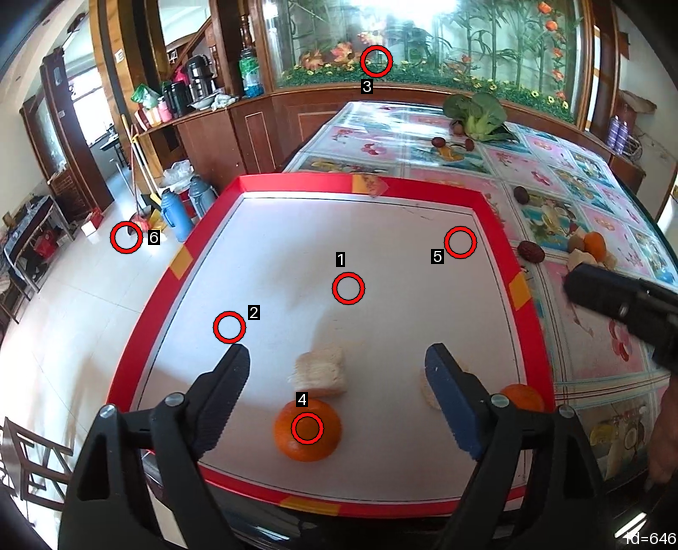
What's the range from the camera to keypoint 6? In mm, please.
1642 mm
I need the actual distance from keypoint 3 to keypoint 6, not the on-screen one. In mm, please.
2212 mm
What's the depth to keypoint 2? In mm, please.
167 mm
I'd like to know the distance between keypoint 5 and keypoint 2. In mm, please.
202 mm
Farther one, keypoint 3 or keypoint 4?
keypoint 3
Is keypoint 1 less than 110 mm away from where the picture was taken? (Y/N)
N
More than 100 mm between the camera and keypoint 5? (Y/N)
Y
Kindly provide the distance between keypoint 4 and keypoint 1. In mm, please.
107 mm
